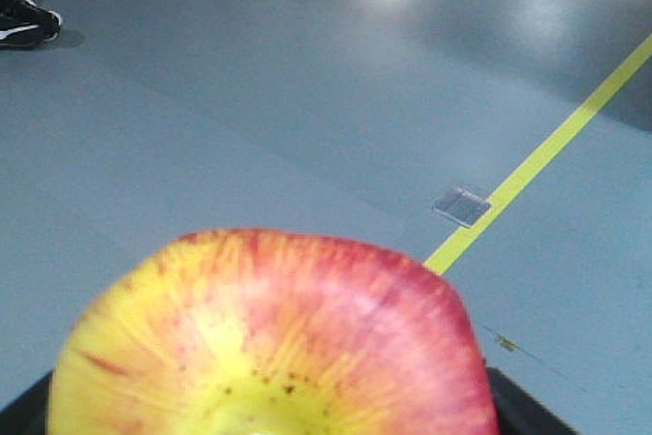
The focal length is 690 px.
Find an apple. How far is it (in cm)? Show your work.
Location: (274, 417)
Endpoints: (48, 413), (494, 413)
Apparent size = 494 - 48 = 446 px
Real size ≈ 6.2 cm
Distance = focal length · real size / apparent size = 690 · 6.2 / 446 = 9.6 cm
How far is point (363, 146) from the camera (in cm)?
199.2
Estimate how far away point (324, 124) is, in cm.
207.8
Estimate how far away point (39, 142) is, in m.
2.065
